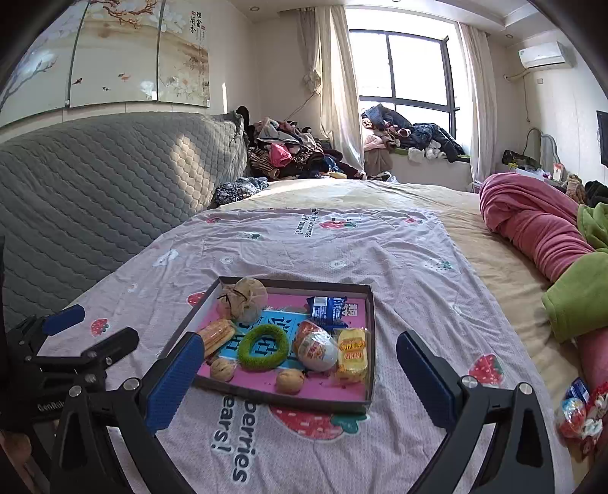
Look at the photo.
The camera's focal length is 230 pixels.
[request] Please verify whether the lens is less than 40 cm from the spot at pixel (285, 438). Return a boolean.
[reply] true
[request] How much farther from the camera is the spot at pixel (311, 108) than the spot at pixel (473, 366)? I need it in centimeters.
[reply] 187.1 cm
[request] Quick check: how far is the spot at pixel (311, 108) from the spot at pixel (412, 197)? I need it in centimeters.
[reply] 177.8 cm
